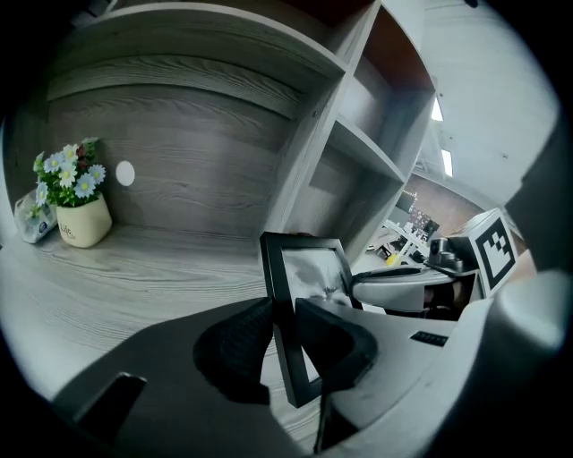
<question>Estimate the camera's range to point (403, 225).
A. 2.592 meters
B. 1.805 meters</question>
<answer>B</answer>
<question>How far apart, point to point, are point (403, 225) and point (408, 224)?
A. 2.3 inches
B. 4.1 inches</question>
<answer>B</answer>
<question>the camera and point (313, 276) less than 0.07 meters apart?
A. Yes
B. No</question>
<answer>B</answer>
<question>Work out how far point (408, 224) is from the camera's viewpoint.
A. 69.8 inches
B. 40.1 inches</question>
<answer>A</answer>
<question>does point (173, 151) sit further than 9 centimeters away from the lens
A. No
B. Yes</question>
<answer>B</answer>
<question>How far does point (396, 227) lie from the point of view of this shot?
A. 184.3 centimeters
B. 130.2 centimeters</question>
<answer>A</answer>
